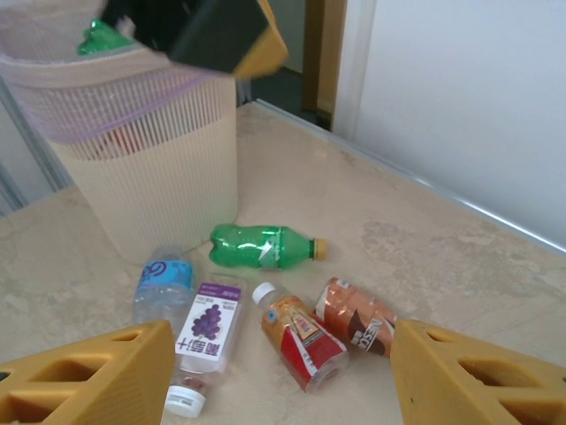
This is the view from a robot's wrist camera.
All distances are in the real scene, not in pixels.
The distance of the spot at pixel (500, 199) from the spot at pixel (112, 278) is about 26.4 inches.
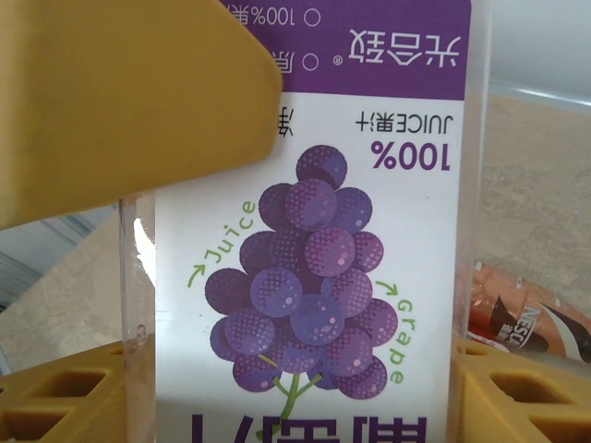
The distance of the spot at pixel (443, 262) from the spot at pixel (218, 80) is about 1.9 inches.
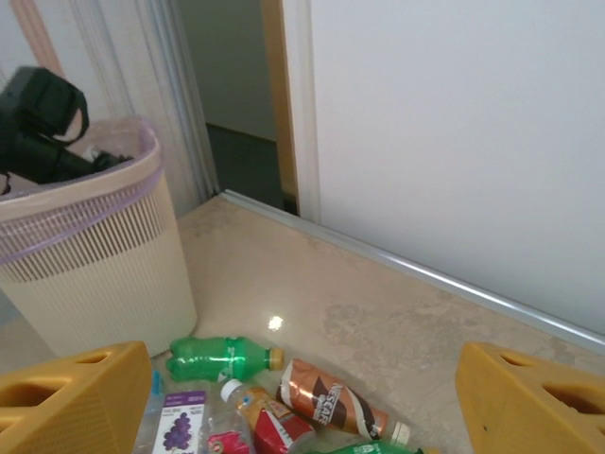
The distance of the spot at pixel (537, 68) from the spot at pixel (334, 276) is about 17.4 inches.
